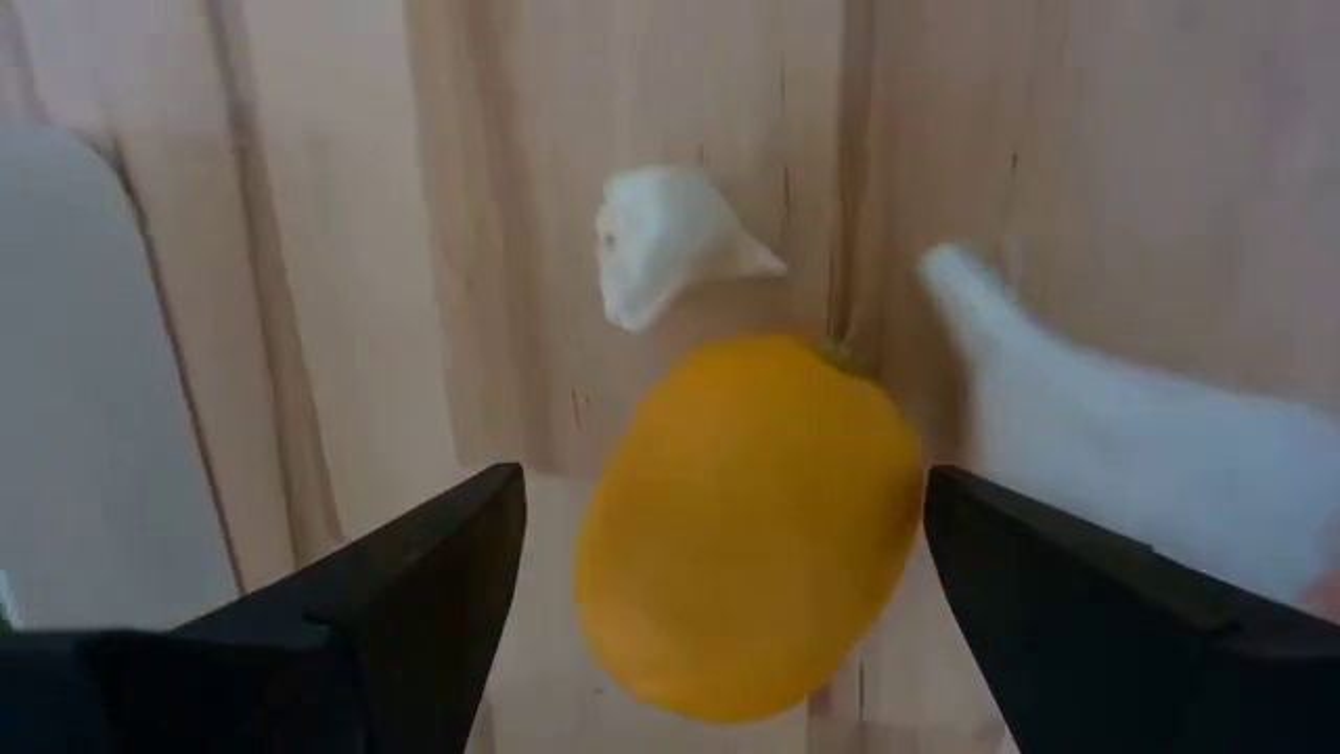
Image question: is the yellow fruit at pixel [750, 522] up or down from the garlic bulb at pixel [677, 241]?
Down.
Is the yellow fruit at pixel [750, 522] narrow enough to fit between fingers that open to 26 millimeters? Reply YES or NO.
NO.
